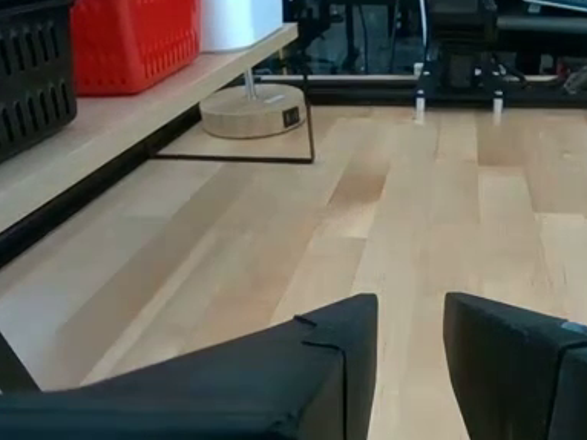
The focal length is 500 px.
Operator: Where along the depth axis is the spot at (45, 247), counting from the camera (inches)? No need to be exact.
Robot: 20 in
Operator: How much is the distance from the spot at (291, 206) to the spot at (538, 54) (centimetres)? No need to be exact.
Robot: 76 cm
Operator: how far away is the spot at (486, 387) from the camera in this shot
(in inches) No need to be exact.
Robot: 3 in
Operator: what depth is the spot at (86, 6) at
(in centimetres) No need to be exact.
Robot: 29 cm
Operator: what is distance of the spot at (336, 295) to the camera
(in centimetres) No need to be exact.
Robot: 39 cm
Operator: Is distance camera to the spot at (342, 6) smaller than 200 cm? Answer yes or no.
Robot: yes
